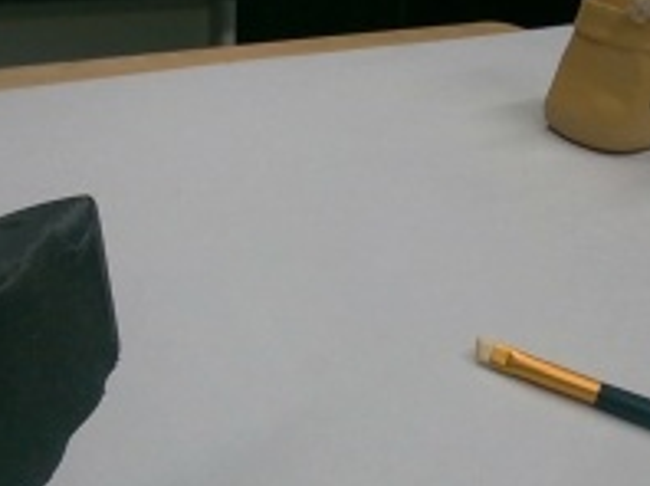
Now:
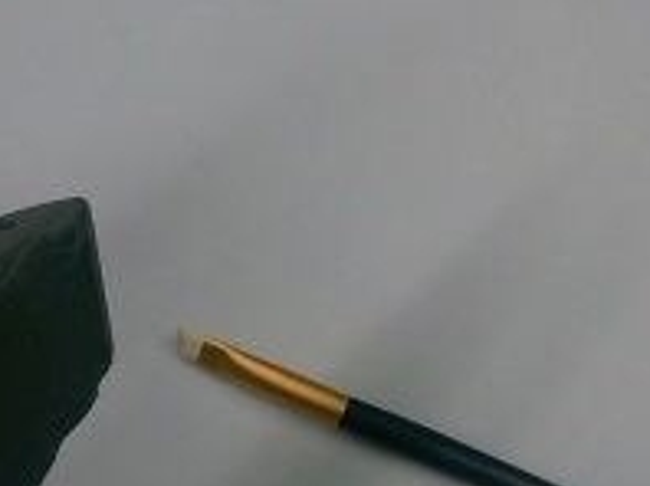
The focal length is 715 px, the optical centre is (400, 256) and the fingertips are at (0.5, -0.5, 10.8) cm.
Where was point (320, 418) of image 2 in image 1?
[580, 399]
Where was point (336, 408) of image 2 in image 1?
[592, 390]
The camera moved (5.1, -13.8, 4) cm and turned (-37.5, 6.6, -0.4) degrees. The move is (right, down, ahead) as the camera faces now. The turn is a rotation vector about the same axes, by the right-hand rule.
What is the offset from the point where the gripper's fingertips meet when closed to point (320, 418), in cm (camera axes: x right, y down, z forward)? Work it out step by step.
In image 1: (580, 399)
Lens distortion: small
With the camera's turn undone = (580, 399) rotated by (37.5, -6.6, 0.4) degrees = (505, -93)
Shift in y = -93 − 418 = -511 px
Pixels from centre = -93 − 256 = -349 px
Depth = (focal length × move down − pixels from centre × move ahead) / shift = (715 × (-13.8) − (-349) × 4) / (-511) = (-9867 − (-1396)) / (-511) = -8471 / (-511) = 16.6 cm
Right of the camera = (x − centre x) × depth / focal length = (320 − 400) × 16.6 / 715 = -1.9 cm
Down from the camera = (y − centre y) × depth / focal length = (418 − 256) × 16.6 / 715 = 3.8 cm
Offset = (right, down, depth) − fingertips = (-1.9, 3.8, 16.6) − (0.5, -0.5, 10.8) = (-2.4, 4.3, 5.8) cm
Would closing now pinch that exact spot? no
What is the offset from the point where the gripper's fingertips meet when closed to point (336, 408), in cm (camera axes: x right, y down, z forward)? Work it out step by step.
In image 1: (592, 390)
Lens distortion: small
With the camera's turn undone = (592, 390) rotated by (37.5, -6.6, 0.4) degrees = (518, -103)
Shift in y = -103 − 408 = -511 px
Pixels from centre = -103 − 256 = -359 px
Depth = (focal length × move down − pixels from centre × move ahead) / shift = (715 × (-13.8) − (-359) × 4) / (-511) = (-9867 − (-1436)) / (-511) = -8431 / (-511) = 16.5 cm
Right of the camera = (x − centre x) × depth / focal length = (336 − 400) × 16.5 / 715 = -1.5 cm
Down from the camera = (y − centre y) × depth / focal length = (408 − 256) × 16.5 / 715 = 3.5 cm
Offset = (right, down, depth) − fingertips = (-1.5, 3.5, 16.5) − (0.5, -0.5, 10.8) = (-2.0, 4.0, 5.7) cm
Would closing now pinch that exact spot? no
